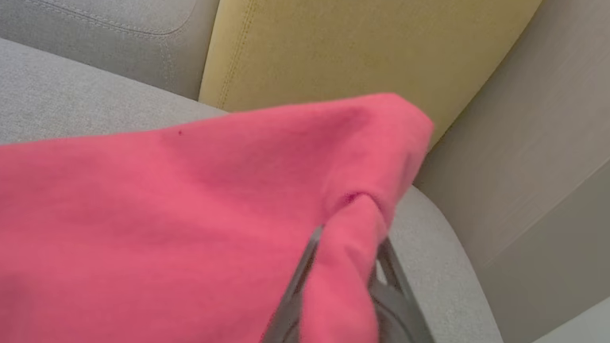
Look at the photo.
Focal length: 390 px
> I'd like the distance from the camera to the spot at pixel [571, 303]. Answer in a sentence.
The image puts the spot at pixel [571, 303] at a depth of 49.5 centimeters.
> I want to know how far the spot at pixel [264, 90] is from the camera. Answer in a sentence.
Along the camera's viewing axis, the spot at pixel [264, 90] is 45.3 centimeters out.
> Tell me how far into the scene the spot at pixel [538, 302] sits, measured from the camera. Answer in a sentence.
The range from the camera to the spot at pixel [538, 302] is 48.4 centimeters.
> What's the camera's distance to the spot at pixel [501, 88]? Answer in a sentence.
The distance between the lens and the spot at pixel [501, 88] is 46.5 centimeters.
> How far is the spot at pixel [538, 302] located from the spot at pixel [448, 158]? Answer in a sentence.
From the spot at pixel [538, 302] to the spot at pixel [448, 158] it is 23.0 centimeters.
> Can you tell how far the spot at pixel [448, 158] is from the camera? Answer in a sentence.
From where the picture was taken, the spot at pixel [448, 158] is about 51.6 centimeters away.
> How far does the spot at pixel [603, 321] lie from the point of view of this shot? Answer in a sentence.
The spot at pixel [603, 321] is at a depth of 49.1 centimeters.
